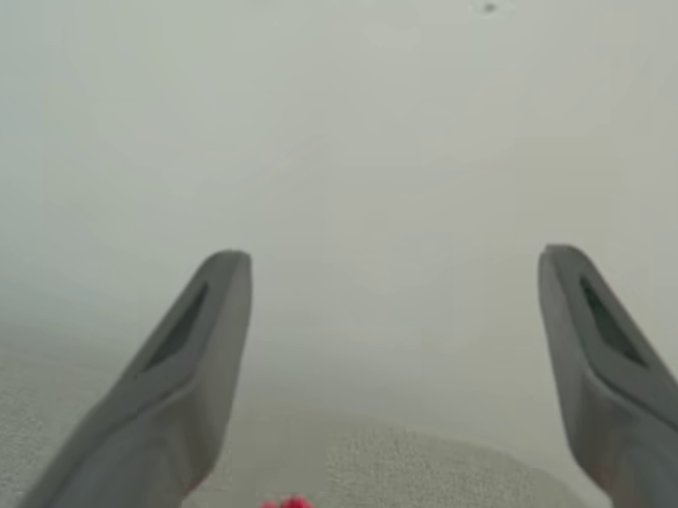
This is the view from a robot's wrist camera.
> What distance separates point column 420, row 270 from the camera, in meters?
0.512 meters
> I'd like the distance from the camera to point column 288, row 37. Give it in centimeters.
42.1 centimeters
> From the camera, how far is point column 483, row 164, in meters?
0.464 meters
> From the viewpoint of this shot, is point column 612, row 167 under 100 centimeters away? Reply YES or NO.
YES
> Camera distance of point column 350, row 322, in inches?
21.1 inches
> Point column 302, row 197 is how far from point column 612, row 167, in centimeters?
20.7 centimeters
